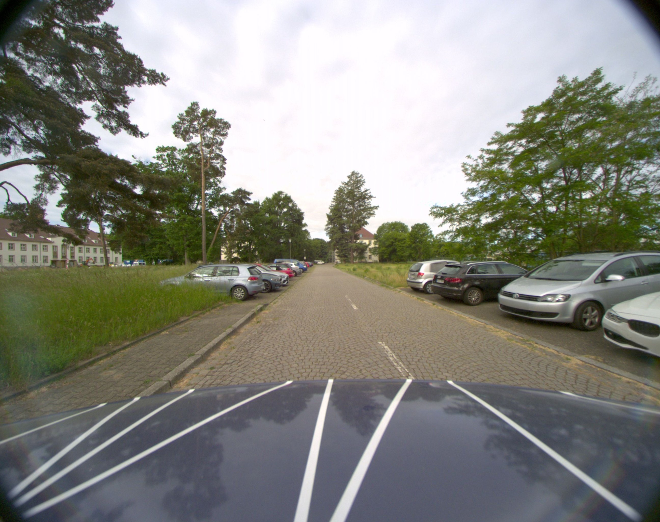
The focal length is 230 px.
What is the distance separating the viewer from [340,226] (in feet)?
239

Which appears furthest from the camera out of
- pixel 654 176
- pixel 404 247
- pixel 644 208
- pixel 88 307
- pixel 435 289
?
pixel 404 247

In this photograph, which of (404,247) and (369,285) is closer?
(369,285)

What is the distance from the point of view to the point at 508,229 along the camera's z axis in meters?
12.9

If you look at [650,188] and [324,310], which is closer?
[324,310]

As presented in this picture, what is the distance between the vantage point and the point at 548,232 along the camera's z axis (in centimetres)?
1078

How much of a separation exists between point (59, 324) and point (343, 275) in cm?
2141

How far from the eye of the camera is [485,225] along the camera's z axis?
1299 centimetres

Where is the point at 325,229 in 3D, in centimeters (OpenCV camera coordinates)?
(-195, -1133, 7814)

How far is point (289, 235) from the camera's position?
77.9 metres

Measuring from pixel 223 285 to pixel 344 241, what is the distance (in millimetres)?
67819

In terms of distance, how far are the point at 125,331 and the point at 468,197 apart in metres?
17.9

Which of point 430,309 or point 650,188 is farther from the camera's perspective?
point 650,188

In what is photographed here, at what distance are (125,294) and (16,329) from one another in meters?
1.51

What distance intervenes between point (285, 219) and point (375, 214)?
30368 mm

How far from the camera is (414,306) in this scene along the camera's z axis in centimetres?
834

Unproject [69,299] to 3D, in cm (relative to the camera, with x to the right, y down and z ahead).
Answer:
(-496, 68, 439)

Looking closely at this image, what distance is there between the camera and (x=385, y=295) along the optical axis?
34.8 ft

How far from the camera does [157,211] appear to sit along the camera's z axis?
10.1 meters

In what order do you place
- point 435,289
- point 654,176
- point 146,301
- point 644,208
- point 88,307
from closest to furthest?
1. point 88,307
2. point 146,301
3. point 435,289
4. point 644,208
5. point 654,176

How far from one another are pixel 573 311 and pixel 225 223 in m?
60.0

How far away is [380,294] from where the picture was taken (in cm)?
1110

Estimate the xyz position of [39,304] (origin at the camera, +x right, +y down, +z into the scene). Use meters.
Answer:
(-5.15, 0.72, 4.09)
